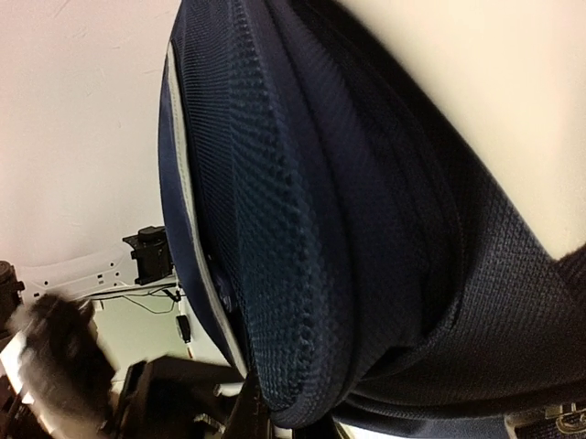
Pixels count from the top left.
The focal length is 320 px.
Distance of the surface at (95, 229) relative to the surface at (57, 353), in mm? Roughly 645 millimeters.
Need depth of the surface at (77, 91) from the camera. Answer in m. Roughly 0.460 meters.
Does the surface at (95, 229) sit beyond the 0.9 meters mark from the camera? No.
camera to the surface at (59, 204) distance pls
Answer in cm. Roughly 55.6 centimeters.
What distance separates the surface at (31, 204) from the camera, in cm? Roughly 51.8 centimeters.
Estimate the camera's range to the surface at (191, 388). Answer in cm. Roughly 15.1 centimeters.
